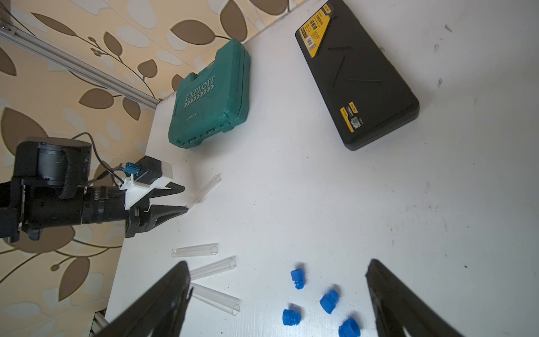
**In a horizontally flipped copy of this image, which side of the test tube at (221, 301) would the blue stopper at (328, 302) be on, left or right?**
left

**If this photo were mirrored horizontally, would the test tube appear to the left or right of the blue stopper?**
right

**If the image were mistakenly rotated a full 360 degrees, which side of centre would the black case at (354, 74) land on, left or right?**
right

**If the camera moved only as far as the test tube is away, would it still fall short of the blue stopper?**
no

